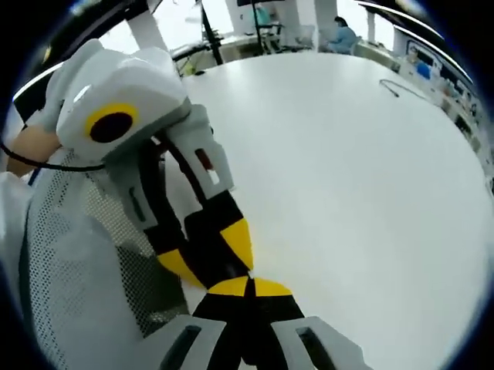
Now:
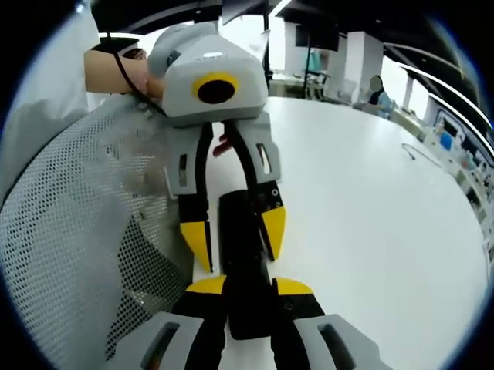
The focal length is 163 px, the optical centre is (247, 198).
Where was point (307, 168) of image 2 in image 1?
[278, 141]
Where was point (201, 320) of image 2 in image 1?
on the gripper
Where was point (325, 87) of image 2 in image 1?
[281, 37]
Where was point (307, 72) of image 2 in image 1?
[258, 27]
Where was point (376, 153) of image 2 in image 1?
[355, 99]
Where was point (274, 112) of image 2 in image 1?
[229, 81]
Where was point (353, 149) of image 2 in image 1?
[327, 100]
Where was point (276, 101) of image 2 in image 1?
[231, 65]
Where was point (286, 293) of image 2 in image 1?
on the gripper
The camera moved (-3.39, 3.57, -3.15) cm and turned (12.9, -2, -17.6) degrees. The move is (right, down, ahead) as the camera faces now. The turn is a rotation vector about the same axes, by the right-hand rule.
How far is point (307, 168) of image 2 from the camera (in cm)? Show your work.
In image 1: (278, 141)
Lens distortion: small
Without the rotation = (278, 141) rotated by (-12.9, 2, 17.6) degrees = (292, 191)
Parallax in y = 191 - 168 = 23 px
Pixels from centre = 191 - 198 = -7 px
Depth = (focal length * move down - pixels from centre * move ahead) / parallax = (163 * 3.57 - (-7) * (-3.15)) / 23 = (581.91 - 22.05) / 23 = 559.86 / 23 = 24.3 cm
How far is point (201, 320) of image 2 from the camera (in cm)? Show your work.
In image 1: it moves with the camera, so can't triangulate
Depth ≈ 5.5 cm
